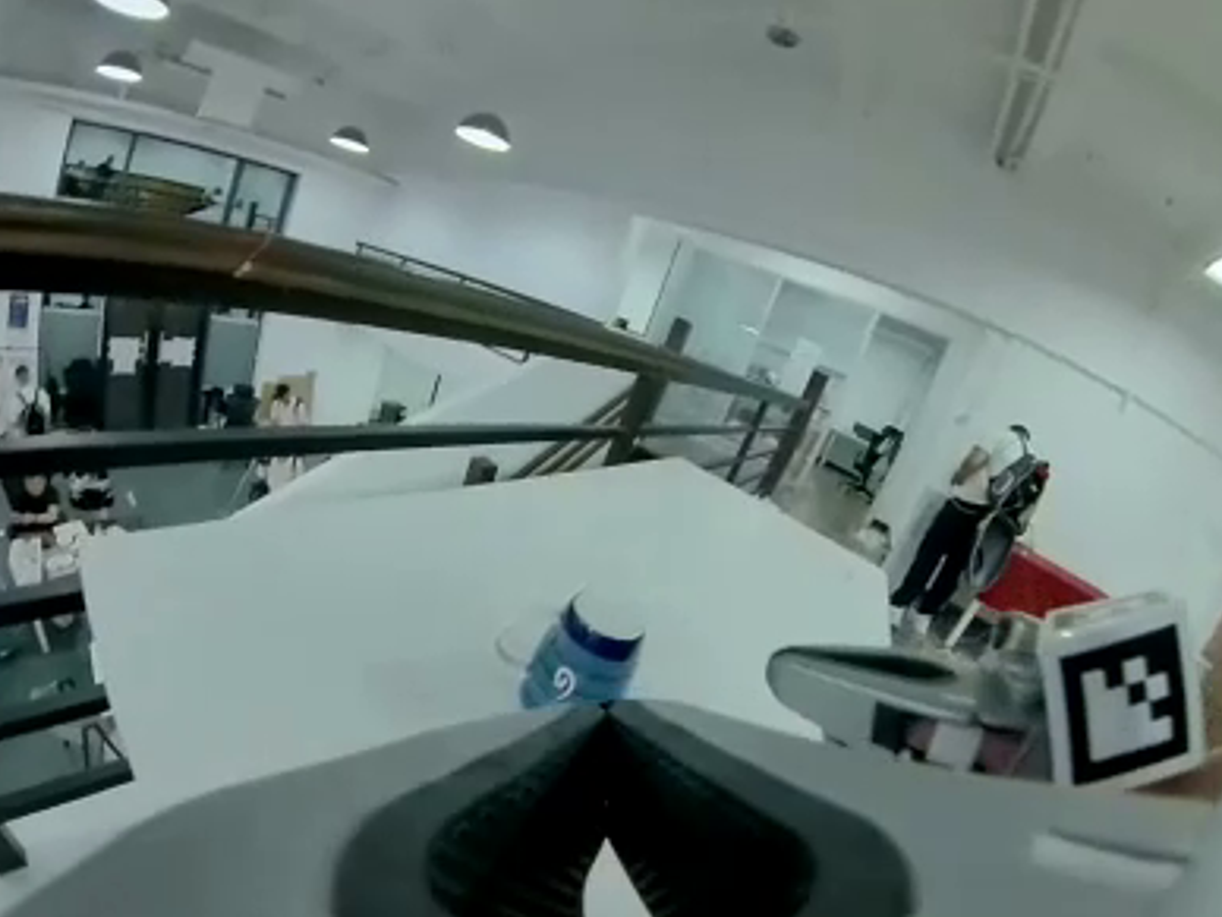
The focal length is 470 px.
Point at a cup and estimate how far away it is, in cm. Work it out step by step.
Location: (590, 650)
Opposite edges: (542, 637), (629, 681)
Size in the image = sqrt((629 - 542)^2 + (681 - 637)^2) = 97 px
True size ≈ 6.9 cm
Distance = focal length * true size / size in the image = 470 * 6.9 / 97 = 33.4 cm
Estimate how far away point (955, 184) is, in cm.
291.1
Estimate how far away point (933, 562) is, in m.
2.829
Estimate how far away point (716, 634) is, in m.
0.530
